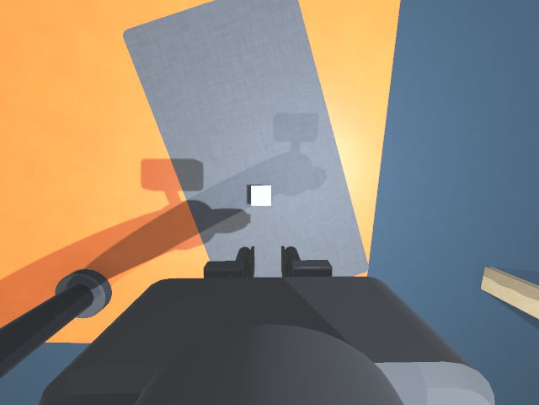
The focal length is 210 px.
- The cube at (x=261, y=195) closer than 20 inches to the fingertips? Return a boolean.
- True
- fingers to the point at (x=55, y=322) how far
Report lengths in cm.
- 38.2 centimeters.
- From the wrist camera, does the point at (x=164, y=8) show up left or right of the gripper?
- Pretty sure it's left.
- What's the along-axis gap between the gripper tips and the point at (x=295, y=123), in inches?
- Around 9.8 inches to go.
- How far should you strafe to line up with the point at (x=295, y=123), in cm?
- It's 5.0 centimeters to the right.
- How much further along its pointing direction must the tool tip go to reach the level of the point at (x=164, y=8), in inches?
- I'd say 9.6 inches.
